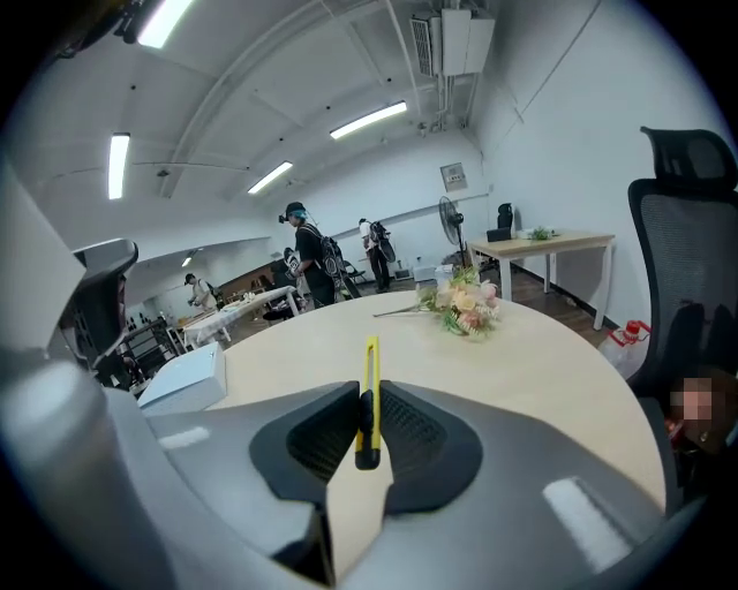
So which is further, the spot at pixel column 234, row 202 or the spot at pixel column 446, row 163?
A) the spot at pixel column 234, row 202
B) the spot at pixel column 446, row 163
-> A)
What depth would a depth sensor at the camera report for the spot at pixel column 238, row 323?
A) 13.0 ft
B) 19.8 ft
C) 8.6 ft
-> A)
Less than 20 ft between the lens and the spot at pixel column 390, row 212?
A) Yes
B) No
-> A)
